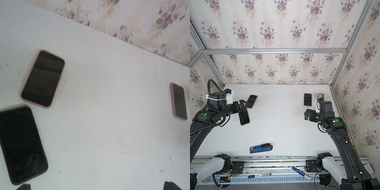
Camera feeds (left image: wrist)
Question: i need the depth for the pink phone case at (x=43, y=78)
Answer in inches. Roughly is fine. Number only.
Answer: 14

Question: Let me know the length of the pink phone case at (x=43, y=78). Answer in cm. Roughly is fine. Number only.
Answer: 14

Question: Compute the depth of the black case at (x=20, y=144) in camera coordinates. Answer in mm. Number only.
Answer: 297

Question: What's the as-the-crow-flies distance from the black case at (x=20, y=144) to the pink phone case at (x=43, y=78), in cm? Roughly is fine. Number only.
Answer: 16

